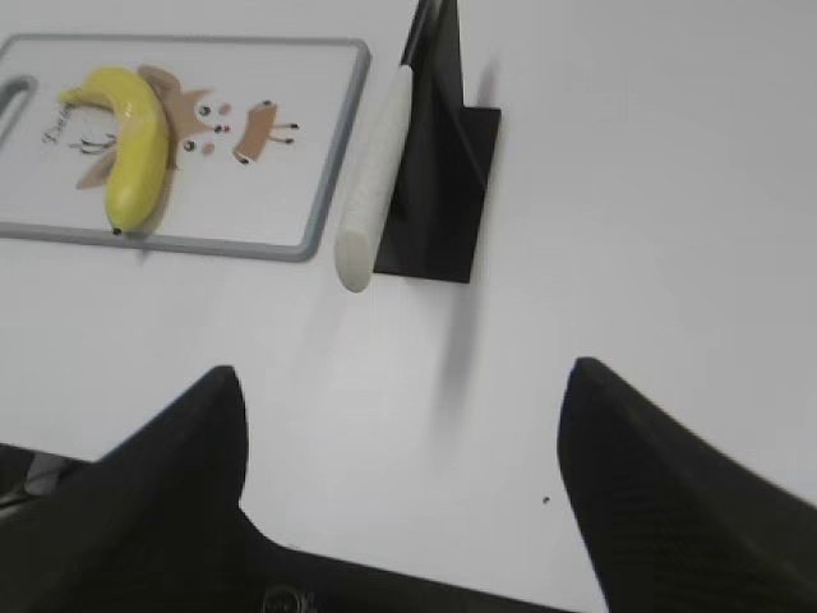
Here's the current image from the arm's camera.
Query: Please say if the cutting board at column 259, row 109 is on the left or right of the tool.
Result: left
Query: camera to the cutting board distance pls
(Unit: inches)
Result: 20.2
